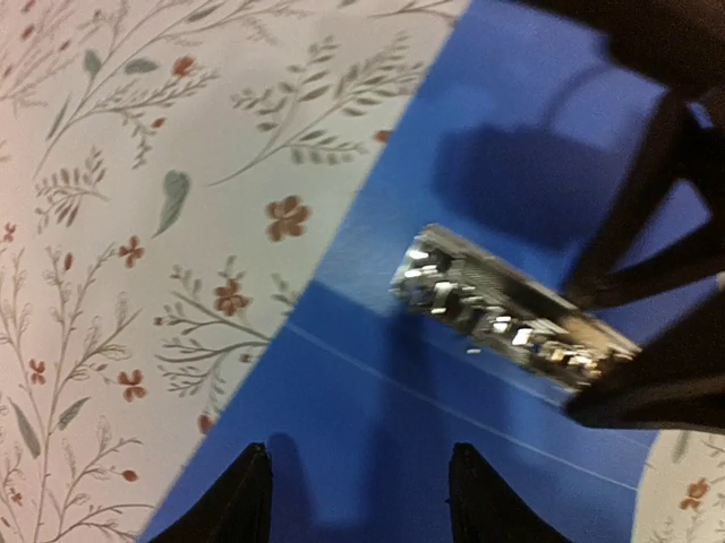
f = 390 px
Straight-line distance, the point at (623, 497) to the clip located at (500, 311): 10.5 cm.
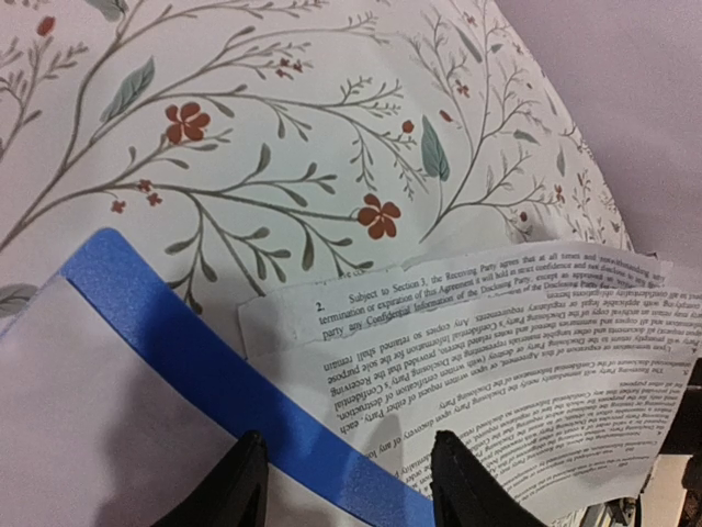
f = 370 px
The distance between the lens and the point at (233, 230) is 10.7 cm.
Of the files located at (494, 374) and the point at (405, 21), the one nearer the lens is the files located at (494, 374).
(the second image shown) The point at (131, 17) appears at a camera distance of 10.0 cm.
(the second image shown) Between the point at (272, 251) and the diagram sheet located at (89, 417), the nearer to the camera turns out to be the diagram sheet located at (89, 417).
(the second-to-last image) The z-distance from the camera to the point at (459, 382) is 12.8 cm.
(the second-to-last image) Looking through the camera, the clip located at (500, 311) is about 12.4 cm away.
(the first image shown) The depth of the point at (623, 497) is 11.7 cm.
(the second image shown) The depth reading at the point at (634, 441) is 13.0 cm.
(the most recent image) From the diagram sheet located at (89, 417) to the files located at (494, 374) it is 14.2 cm.
